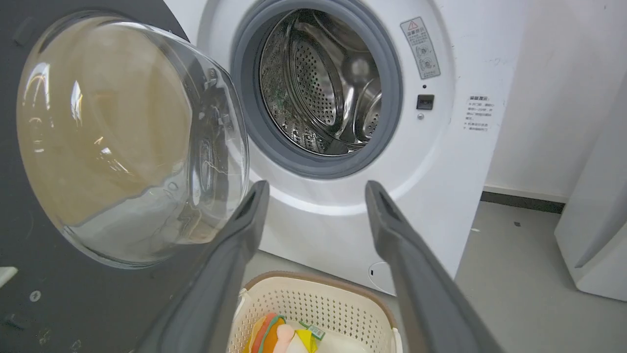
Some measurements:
The camera depth at pixel 462,82 is 30.5 cm.
The camera depth at the bare steel drum seen at 323,83 is 79.0 cm.
The camera depth at pixel 247,235 is 8.1 cm.
